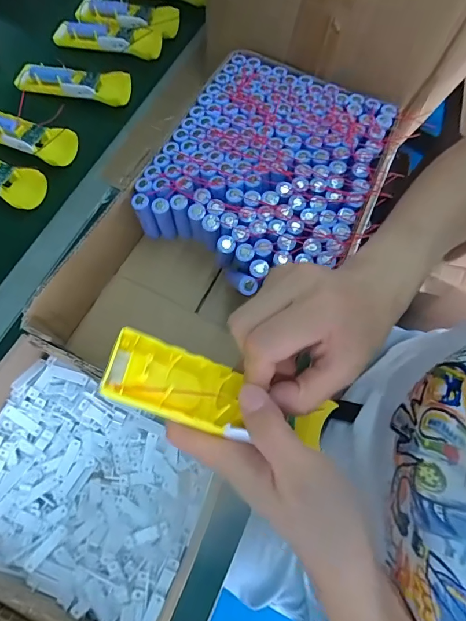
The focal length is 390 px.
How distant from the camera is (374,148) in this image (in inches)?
16.46

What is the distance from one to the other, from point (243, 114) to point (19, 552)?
18.38 inches

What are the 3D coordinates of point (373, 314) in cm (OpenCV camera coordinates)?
(8.4, 0.1, 24.4)

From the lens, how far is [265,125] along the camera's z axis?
0.422 metres

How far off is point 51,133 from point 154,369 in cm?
39.3

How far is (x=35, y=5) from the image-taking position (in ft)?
2.063

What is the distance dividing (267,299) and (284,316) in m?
0.017

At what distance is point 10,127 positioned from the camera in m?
0.457

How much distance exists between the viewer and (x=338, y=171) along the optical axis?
1.346ft

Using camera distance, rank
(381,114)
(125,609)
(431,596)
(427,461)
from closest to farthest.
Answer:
(431,596), (427,461), (125,609), (381,114)

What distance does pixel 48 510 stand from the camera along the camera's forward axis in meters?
0.335

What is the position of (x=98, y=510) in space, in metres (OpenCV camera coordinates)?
(-0.119, 0.173, 0.343)

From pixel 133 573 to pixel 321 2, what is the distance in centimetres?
56.5

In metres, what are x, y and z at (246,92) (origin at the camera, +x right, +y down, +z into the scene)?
(0.015, -0.251, 0.434)

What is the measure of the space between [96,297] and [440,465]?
1.066 feet

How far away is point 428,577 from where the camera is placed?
240mm

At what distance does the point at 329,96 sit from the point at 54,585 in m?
0.542

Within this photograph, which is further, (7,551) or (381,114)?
(381,114)

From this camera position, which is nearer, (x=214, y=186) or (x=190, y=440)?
(x=190, y=440)

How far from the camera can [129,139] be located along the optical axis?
0.485 m

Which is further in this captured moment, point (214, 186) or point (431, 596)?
point (214, 186)

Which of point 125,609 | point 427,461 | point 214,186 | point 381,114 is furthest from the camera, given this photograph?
point 381,114

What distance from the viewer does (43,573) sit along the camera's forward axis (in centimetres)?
31.0
